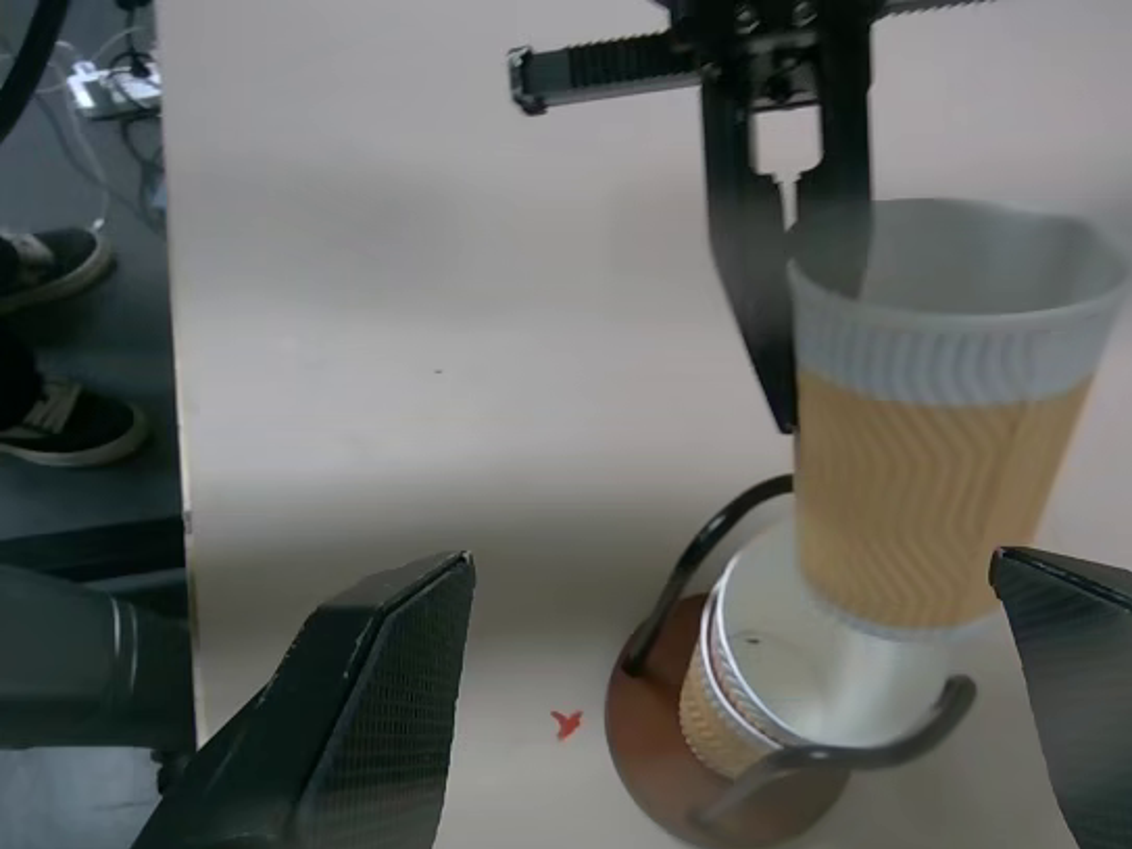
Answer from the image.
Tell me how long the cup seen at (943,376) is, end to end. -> about 0.096m
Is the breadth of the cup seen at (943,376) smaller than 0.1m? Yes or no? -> yes
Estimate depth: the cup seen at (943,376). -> about 0.150m
